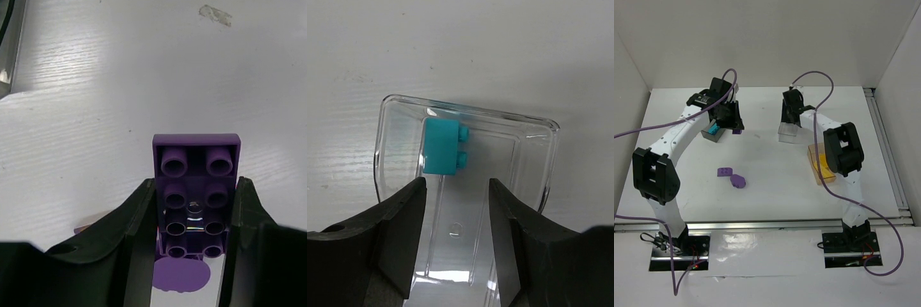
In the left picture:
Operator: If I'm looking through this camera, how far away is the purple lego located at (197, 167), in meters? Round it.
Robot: about 0.12 m
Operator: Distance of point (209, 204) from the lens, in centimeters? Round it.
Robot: about 12 cm
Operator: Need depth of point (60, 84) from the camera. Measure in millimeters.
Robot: about 285 mm
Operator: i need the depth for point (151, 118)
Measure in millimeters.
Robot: about 302 mm
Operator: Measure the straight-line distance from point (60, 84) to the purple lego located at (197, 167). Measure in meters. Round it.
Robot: about 0.20 m
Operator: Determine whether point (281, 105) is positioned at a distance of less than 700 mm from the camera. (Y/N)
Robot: Y
